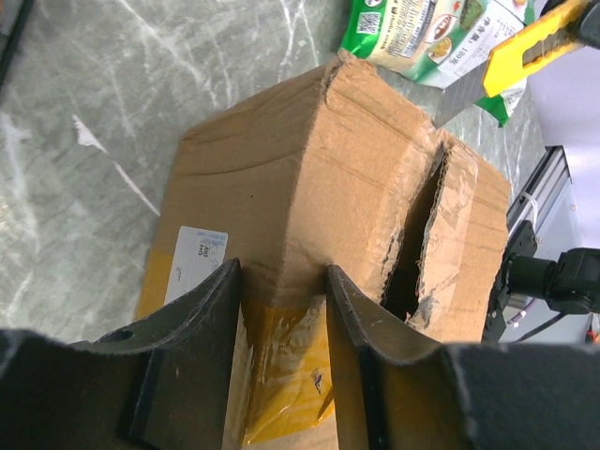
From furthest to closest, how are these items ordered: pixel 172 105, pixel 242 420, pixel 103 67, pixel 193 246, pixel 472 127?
pixel 472 127 > pixel 172 105 > pixel 103 67 > pixel 193 246 > pixel 242 420

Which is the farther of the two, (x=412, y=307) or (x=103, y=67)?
(x=103, y=67)

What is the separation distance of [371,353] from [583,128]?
0.798 meters

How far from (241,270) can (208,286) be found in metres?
0.036

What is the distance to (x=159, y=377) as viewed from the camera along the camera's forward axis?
0.198 ft

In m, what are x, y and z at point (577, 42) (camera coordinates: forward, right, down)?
(0.160, 0.122, -0.081)

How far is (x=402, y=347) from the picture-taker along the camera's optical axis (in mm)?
69

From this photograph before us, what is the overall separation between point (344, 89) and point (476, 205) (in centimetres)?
10.5

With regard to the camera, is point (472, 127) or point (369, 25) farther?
point (472, 127)

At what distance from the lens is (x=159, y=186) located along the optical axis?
0.274 m

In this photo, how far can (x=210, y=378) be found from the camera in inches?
3.67

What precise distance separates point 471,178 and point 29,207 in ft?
0.860

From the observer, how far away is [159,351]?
0.201 ft

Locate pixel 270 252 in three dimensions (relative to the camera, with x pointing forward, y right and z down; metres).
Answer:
(0.136, -0.010, 0.009)

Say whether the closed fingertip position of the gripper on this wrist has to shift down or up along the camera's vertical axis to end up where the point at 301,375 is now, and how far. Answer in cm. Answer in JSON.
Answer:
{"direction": "down", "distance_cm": 3.9}

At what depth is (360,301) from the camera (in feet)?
0.328

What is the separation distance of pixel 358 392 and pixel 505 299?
2.050 ft

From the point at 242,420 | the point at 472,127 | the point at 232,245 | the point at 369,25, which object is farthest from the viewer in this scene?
the point at 472,127

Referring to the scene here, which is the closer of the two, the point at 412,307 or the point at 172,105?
the point at 412,307

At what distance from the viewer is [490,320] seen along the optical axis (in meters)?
0.568

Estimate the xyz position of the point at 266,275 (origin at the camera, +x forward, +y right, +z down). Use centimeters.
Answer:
(13.5, -1.2, 1.8)

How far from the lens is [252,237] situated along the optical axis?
148mm

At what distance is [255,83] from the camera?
31.3cm

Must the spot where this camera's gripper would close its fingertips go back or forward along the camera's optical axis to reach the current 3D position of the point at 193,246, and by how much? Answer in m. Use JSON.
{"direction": "forward", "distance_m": 0.046}

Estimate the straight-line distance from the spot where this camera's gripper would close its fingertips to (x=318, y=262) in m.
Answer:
0.016

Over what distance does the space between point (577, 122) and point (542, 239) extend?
217 mm

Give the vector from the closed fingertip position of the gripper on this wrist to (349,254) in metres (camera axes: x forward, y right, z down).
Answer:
(0.002, 0.027, -0.006)
